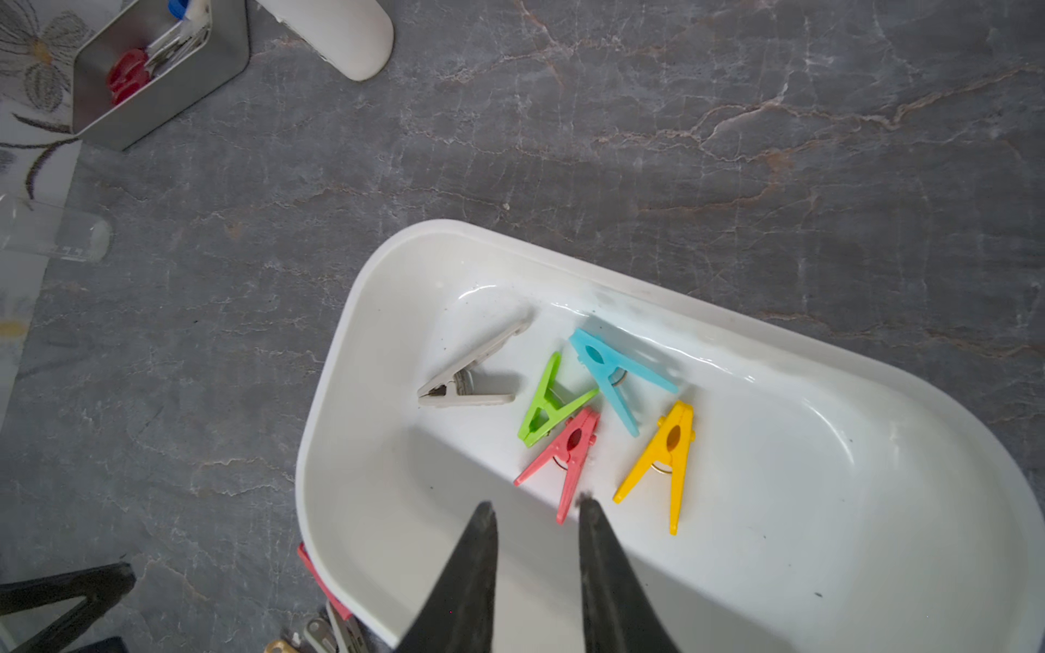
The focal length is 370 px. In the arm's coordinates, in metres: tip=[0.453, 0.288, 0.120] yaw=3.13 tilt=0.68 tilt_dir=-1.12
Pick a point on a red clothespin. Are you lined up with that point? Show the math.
Red clothespin: pixel (571, 443)
Going straight down, the gripper lands at: (598, 450)
Offset right in the picture ~ -0.012 m
Offset up in the picture ~ 0.004 m
Picture right, in the arm's axes = (cos(yaw), sin(yaw)) = (cos(3.13), sin(3.13)) = (-1.000, 0.012)
Picture up, in the arm's axes = (-sin(yaw), cos(yaw)) = (-0.012, -1.000)
Move = offset right * picture right + offset up * picture up = -0.012 * (-1.000, 0.012) + 0.004 * (-0.012, -1.000) = (0.012, -0.004) m
New position = tip + move = (0.453, 0.288) + (0.012, -0.004) = (0.465, 0.284) m
Length of the move = sqrt(0.012**2 + (-0.004)**2) = 0.013 m
Lined up (within 0.02 m)? 0.013 < 0.02, so yes
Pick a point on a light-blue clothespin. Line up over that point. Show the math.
Light-blue clothespin: pixel (596, 355)
Going straight down, the gripper lands at: (598, 450)
Offset right in the picture ~ 0.002 m
Offset up in the picture ~ 0.046 m
Picture right, in the arm's axes = (cos(yaw), sin(yaw)) = (cos(3.13), sin(3.13)) = (-1.000, 0.012)
Picture up, in the arm's axes = (-sin(yaw), cos(yaw)) = (-0.012, -1.000)
Move = offset right * picture right + offset up * picture up = 0.002 * (-1.000, 0.012) + 0.046 * (-0.012, -1.000) = (-0.003, -0.046) m
New position = tip + move = (0.453, 0.288) + (-0.003, -0.046) = (0.450, 0.242) m
Length of the move = sqrt((-0.003)**2 + (-0.046)**2) = 0.046 m
Lined up before moving (within 0.02 m)? 0.046 >= 0.02, so no
